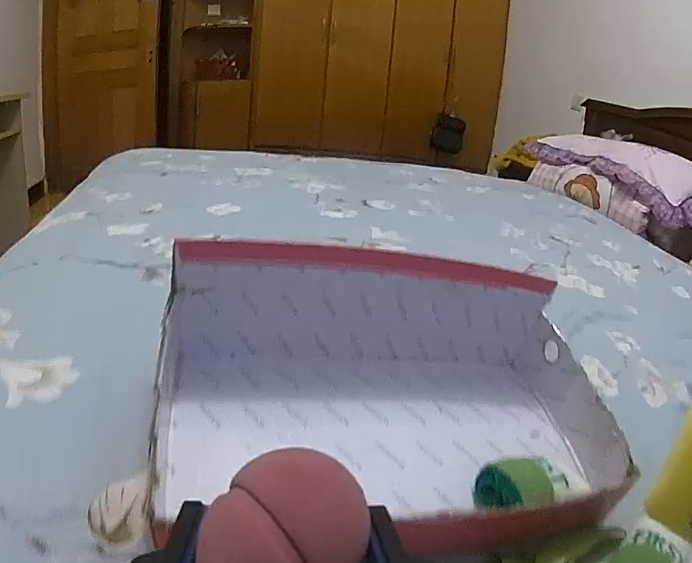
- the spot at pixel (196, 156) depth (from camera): 120.7 cm
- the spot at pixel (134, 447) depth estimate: 23.9 cm
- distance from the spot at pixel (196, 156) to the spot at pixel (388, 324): 103.2 cm
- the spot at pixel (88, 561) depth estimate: 16.8 cm
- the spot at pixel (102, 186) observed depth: 85.8 cm
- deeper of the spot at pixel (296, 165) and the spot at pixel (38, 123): the spot at pixel (38, 123)
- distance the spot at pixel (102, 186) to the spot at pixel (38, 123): 268.8 cm
